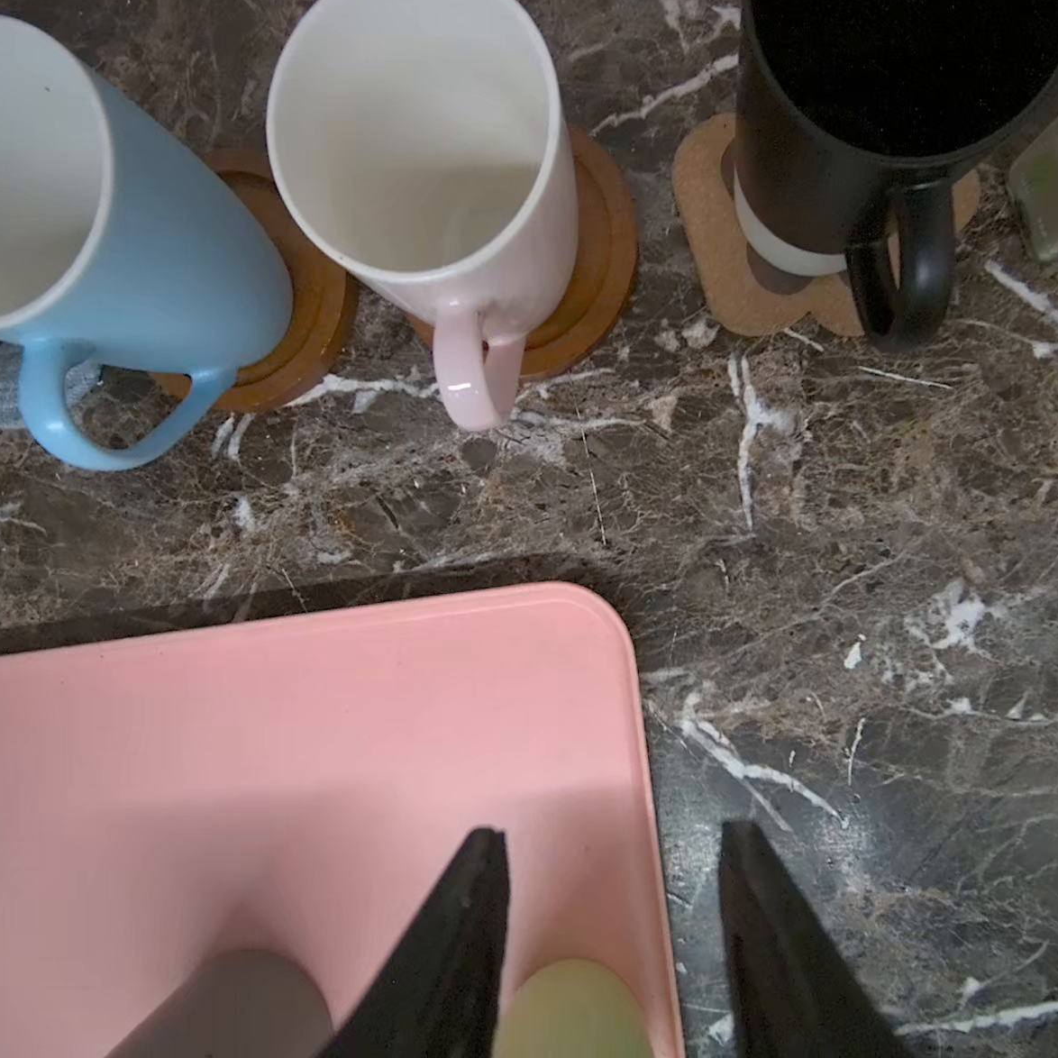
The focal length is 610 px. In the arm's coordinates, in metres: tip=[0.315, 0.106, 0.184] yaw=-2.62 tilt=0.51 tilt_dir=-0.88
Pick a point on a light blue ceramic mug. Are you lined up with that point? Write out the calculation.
Light blue ceramic mug: pixel (41, 222)
Spot straight below the gripper: (648, 648)
Offset right in the image ≈ -0.213 m
Offset up in the image ≈ 0.153 m
Image right, in the arm's axes = (cos(yaw), sin(yaw)) = (cos(-2.62), sin(-2.62)) = (-0.867, -0.498)
Image up, in the arm's axes = (-sin(yaw), cos(yaw)) = (0.498, -0.867)
Move = offset right · image right + offset up · image up = -0.213 · (-0.867, -0.498) + 0.153 · (0.498, -0.867) = (0.261, -0.027) m
New position = tip + move = (0.315, 0.106) + (0.261, -0.027) = (0.576, 0.079) m
Length of the move = √(0.261² + (-0.027)²) = 0.262 m
Lined up (within 0.02 m)? 0.262 ≥ 0.02, so no
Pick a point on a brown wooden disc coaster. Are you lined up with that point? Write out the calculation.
Brown wooden disc coaster: pixel (594, 301)
Spot straight below the gripper: (648, 648)
Offset right in the image ≈ -0.021 m
Offset up in the image ≈ 0.140 m
Image right, in the arm's axes = (cos(yaw), sin(yaw)) = (cos(-2.62), sin(-2.62)) = (-0.867, -0.498)
Image up, in the arm's axes = (-sin(yaw), cos(yaw)) = (0.498, -0.867)
Move = offset right · image right + offset up · image up = -0.021 · (-0.867, -0.498) + 0.140 · (0.498, -0.867) = (0.088, -0.111) m
New position = tip + move = (0.315, 0.106) + (0.088, -0.111) = (0.403, -0.005) m
Length of the move = √(0.088² + (-0.111)²) = 0.142 m
Lined up (within 0.02 m)? 0.142 ≥ 0.02, so no
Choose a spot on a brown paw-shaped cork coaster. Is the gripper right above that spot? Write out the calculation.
Brown paw-shaped cork coaster: pixel (756, 297)
Spot straight below the gripper: (648, 648)
Offset right in the image ≈ 0.048 m
Offset up in the image ≈ 0.141 m
Image right, in the arm's axes = (cos(yaw), sin(yaw)) = (cos(-2.62), sin(-2.62)) = (-0.867, -0.498)
Image up, in the arm's axes = (-sin(yaw), cos(yaw)) = (0.498, -0.867)
Move = offset right · image right + offset up · image up = 0.048 · (-0.867, -0.498) + 0.141 · (0.498, -0.867) = (0.029, -0.146) m
New position = tip + move = (0.315, 0.106) + (0.029, -0.146) = (0.344, -0.040) m
Length of the move = √(0.029² + (-0.146)²) = 0.149 m
Lined up (within 0.02 m)? 0.149 ≥ 0.02, so no
